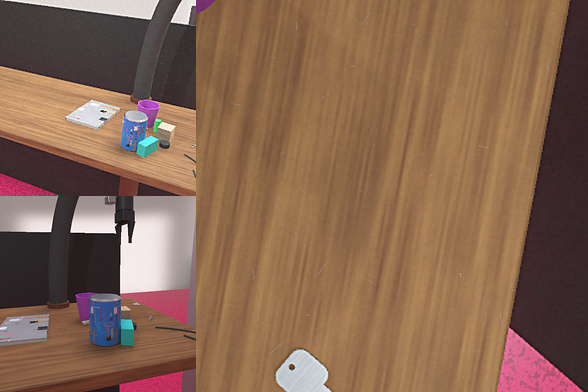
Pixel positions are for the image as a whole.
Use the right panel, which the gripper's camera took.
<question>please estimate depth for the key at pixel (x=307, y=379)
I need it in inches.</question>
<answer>15 in.</answer>
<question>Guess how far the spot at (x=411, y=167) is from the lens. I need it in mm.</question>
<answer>392 mm.</answer>
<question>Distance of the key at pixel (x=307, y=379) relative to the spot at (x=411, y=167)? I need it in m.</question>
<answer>0.14 m.</answer>
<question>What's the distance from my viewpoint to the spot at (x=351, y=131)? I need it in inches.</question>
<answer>16 in.</answer>
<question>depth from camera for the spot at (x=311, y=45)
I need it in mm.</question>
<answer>397 mm.</answer>
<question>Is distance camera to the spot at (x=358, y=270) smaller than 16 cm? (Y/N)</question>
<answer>N.</answer>
